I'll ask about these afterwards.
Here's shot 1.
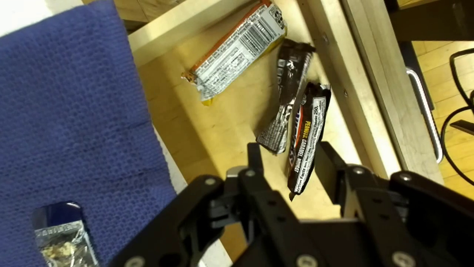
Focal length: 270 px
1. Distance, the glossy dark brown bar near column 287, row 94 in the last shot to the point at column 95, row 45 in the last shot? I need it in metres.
0.181 m.
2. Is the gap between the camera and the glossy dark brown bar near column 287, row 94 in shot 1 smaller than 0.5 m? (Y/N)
Y.
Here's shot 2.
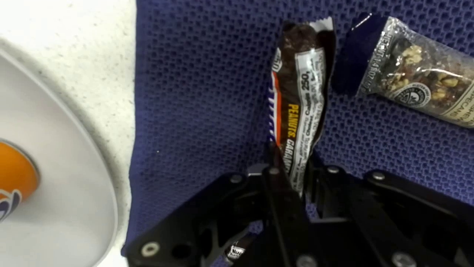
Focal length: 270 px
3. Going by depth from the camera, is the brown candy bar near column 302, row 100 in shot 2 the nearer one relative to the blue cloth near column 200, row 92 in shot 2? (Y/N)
Y.
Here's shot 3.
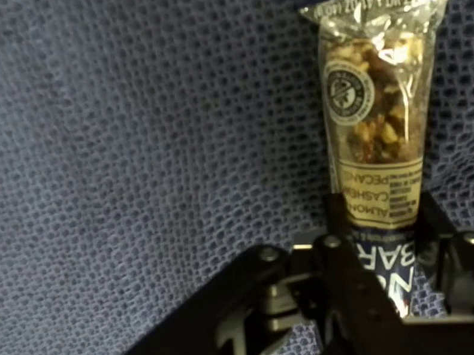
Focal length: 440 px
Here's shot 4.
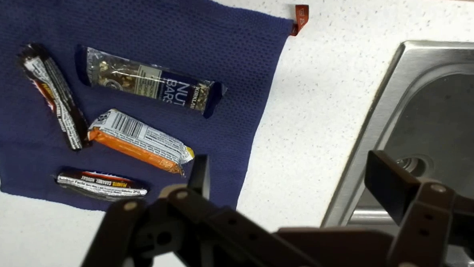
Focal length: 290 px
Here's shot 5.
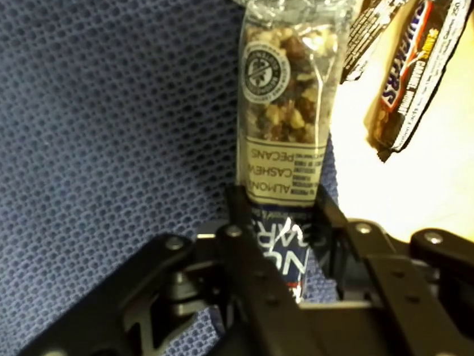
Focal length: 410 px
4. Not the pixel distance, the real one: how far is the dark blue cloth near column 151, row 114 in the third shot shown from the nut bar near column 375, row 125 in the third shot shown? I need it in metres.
0.086 m.
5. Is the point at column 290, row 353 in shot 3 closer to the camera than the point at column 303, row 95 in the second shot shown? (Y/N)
N.
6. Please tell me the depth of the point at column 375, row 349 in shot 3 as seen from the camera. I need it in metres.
0.075 m.
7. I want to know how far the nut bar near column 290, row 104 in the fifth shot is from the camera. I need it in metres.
0.139 m.
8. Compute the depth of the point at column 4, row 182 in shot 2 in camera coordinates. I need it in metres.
0.186 m.
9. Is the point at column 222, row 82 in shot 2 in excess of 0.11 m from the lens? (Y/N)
Y.
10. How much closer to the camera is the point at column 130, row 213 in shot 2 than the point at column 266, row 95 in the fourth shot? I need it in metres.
0.117 m.
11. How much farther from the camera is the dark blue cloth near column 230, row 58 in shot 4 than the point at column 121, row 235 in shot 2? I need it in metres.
0.073 m.
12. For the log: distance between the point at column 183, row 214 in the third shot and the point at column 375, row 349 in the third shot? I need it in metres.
0.122 m.
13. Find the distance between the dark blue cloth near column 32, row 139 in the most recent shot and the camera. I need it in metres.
0.180 m.
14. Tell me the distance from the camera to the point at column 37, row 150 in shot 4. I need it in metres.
0.377 m.
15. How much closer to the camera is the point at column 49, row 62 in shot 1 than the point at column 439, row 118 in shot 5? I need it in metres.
0.166 m.
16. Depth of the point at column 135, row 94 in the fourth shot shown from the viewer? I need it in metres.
0.339 m.
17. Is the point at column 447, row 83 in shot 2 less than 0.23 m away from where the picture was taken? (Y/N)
Y.
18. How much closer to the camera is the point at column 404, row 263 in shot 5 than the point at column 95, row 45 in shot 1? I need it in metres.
0.062 m.
